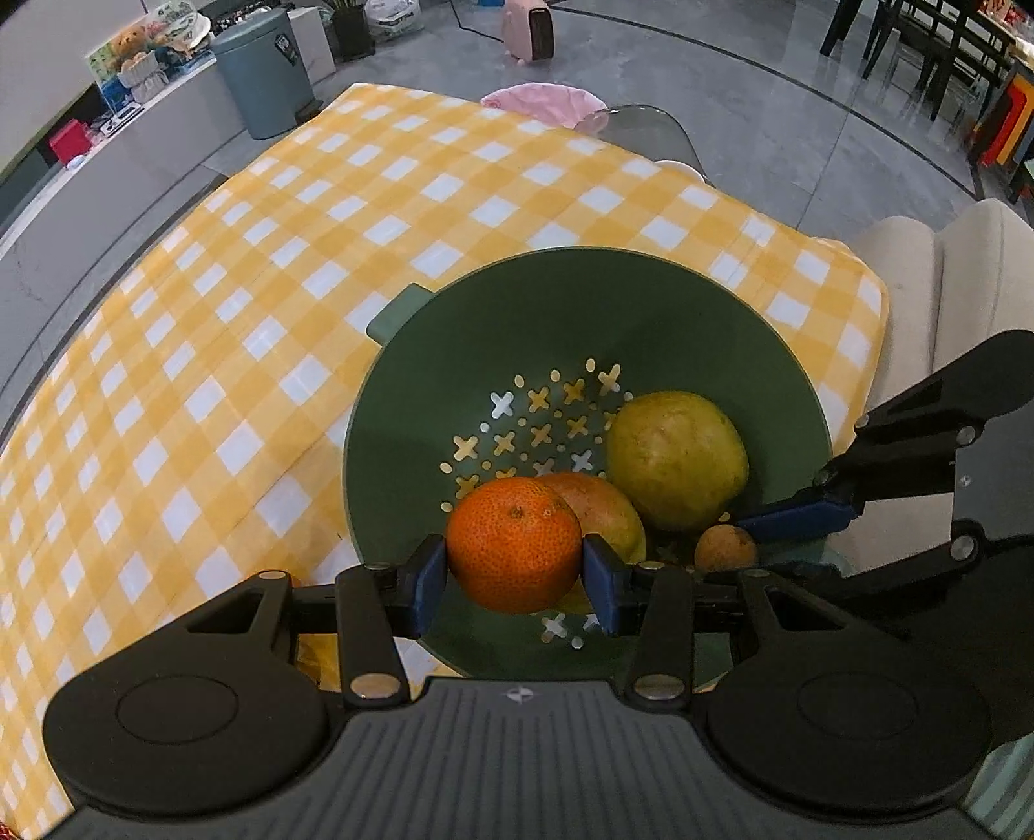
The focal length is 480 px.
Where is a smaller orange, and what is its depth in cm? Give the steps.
Position in the image: (511, 535)
Opposite edges: (513, 477), (513, 613)
Size in pixels = 613 - 477 = 136 px
Actual size ≈ 4.3 cm
Depth = focal length · actual size / size in pixels = 480 · 4.3 / 136 = 15.2 cm
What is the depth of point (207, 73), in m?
0.952
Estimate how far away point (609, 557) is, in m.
0.128
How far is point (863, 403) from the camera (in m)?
0.268
